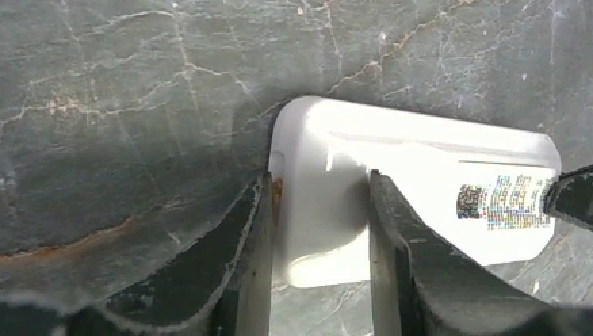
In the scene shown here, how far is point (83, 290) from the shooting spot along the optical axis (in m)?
0.130

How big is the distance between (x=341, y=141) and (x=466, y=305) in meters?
0.079

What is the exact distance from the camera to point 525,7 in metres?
0.223

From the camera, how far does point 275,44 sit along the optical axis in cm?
15.0

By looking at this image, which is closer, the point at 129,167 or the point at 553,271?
the point at 129,167

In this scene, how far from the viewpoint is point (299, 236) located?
14.9cm

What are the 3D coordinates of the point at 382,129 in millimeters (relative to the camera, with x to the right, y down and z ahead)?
(23, -11, 157)

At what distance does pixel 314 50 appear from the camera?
0.158 meters

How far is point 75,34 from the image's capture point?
0.119 metres

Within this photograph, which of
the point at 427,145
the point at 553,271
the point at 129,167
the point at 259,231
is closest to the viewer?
the point at 259,231

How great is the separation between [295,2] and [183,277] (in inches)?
3.52

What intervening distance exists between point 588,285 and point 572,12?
141 mm

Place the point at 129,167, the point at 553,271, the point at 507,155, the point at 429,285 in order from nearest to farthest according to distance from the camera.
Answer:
1. the point at 429,285
2. the point at 129,167
3. the point at 507,155
4. the point at 553,271

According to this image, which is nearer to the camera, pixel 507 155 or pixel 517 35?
pixel 507 155

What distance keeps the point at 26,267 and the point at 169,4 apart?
0.062 metres

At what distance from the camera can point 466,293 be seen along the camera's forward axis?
0.078 metres

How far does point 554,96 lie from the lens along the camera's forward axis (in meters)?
0.247

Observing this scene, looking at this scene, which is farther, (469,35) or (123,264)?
(469,35)

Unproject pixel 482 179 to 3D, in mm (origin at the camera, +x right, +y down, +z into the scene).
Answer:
(57, 3, 177)

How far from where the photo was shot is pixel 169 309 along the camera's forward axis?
7.3 centimetres

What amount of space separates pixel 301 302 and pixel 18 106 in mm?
93

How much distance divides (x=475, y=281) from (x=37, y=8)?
0.094 m

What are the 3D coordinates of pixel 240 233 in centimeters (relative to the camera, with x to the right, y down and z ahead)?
(-1.0, 1.1, 10.5)
